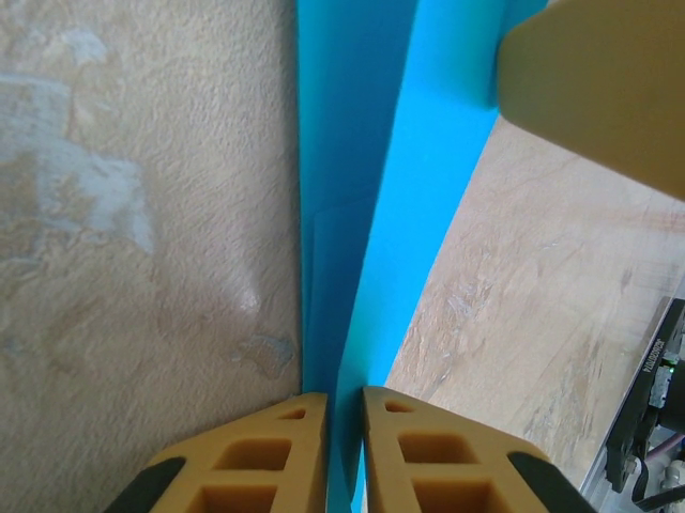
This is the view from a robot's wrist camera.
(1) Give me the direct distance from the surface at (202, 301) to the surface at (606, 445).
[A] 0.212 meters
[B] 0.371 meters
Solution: [B]
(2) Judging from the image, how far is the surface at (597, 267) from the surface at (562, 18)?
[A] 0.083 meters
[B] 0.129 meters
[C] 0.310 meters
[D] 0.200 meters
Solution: [D]
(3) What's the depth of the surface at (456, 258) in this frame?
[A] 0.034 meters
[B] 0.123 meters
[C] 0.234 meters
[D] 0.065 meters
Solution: [B]
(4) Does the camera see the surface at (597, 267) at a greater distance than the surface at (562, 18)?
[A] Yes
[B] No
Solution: [A]
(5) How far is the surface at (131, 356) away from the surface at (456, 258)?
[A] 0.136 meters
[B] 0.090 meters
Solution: [B]
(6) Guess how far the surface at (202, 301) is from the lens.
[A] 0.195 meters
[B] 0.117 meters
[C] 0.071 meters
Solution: [C]
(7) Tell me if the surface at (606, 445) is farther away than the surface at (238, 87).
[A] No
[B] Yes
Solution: [B]
